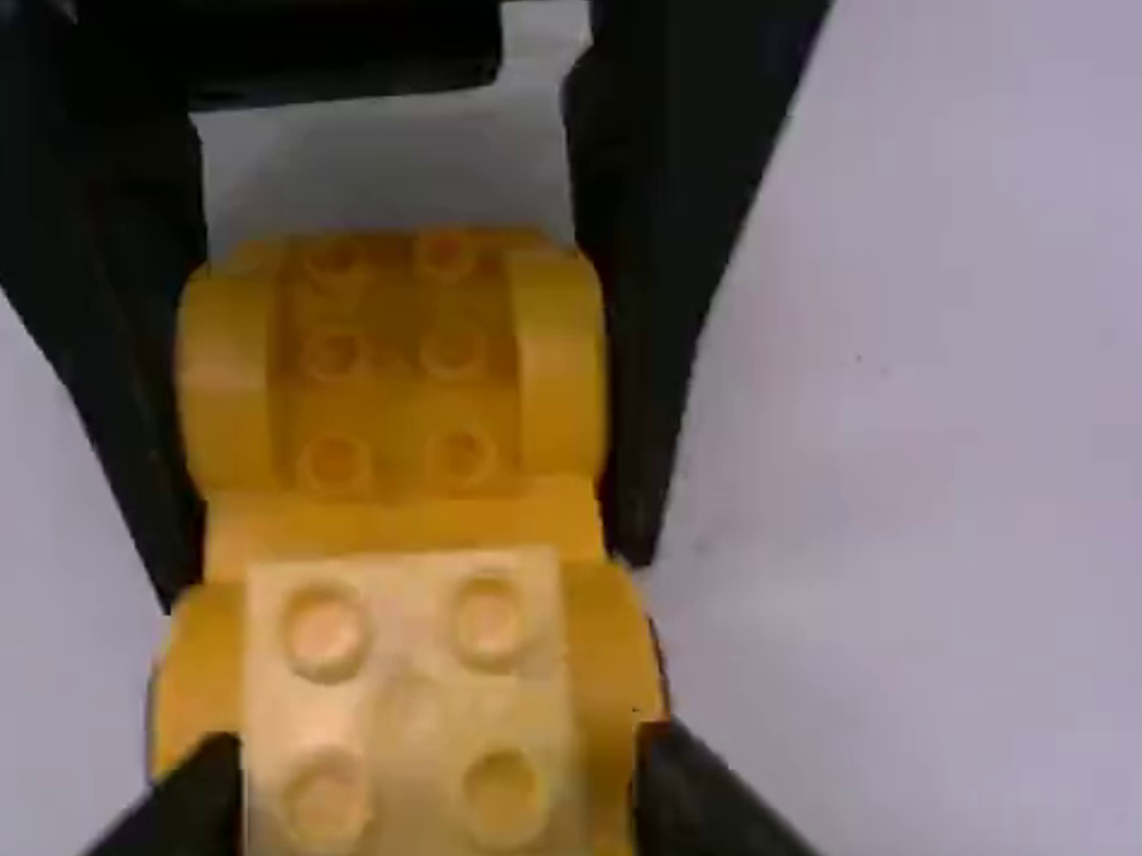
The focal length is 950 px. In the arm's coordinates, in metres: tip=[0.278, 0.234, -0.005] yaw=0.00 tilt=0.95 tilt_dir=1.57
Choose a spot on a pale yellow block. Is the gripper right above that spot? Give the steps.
Pale yellow block: at (405, 782)
Going straight down, the gripper lands at: (449, 779)
Gap right in the image ≈ -0.005 m
Gap up in the image ≈ -0.002 m
Image right, in the arm's axes = (cos(yaw), sin(yaw)) = (cos(0.00), sin(0.00)) = (1.000, 0.000)
Image up, in the arm's axes = (-sin(yaw), cos(yaw)) = (0.000, 1.000)
Move = gap right · image right + gap up · image up = -0.005 · (1.000, 0.000) + (-0.002) · (0.000, 1.000) = (-0.005, -0.002) m
Target = tip + move = (0.278, 0.234) + (-0.005, -0.002) = (0.273, 0.232) m
Length of the move = √((-0.005)² + (-0.002)²) = 0.005 m
Lined up (within 0.02 m)? 0.005 < 0.02, so yes
